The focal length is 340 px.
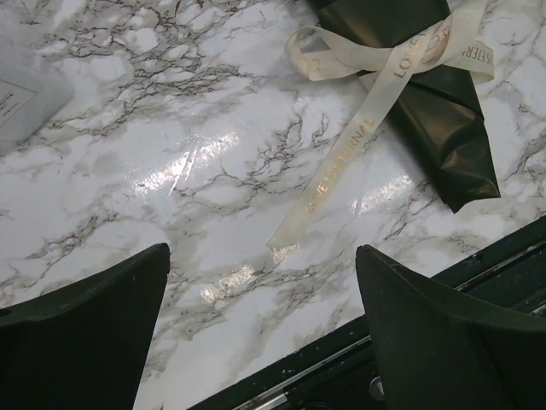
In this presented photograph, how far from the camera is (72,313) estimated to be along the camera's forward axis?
3.15 inches

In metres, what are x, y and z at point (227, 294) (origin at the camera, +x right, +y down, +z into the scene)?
(-0.051, 0.091, 0.358)

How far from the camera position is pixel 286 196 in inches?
13.80

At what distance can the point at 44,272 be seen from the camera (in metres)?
0.337

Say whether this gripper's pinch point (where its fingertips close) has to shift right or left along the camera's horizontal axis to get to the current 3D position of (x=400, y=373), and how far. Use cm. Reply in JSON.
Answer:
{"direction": "right", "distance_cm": 4.4}

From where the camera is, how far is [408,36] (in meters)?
0.287

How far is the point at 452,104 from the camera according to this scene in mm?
313

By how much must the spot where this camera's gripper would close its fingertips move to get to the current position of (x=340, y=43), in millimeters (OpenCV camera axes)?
(61, -156, 128)

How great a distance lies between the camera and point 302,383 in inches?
14.97

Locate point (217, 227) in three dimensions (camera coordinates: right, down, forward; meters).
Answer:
(-0.060, 0.019, 0.348)

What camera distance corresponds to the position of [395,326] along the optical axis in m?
0.104

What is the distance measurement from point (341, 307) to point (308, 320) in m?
0.040

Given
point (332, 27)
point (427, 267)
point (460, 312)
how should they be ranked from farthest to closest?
point (427, 267) > point (332, 27) > point (460, 312)

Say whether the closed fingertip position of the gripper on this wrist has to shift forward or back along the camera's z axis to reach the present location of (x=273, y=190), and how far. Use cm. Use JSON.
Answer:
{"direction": "forward", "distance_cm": 19.9}

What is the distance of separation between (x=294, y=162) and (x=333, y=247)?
101 mm

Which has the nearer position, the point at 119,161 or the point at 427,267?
the point at 119,161

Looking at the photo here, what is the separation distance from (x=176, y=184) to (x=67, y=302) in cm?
26.4

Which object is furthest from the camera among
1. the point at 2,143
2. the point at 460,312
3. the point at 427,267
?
the point at 427,267

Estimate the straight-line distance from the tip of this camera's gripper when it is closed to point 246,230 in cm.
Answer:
20.3

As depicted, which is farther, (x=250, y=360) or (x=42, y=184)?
(x=250, y=360)

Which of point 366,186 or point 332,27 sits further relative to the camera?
point 366,186

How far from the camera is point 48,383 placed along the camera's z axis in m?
0.072

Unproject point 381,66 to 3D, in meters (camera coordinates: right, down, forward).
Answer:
(0.093, -0.125, 0.290)

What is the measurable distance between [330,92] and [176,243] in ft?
0.729

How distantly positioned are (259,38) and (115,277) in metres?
0.296

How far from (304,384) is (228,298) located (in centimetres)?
13.7

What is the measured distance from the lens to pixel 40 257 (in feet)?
1.097
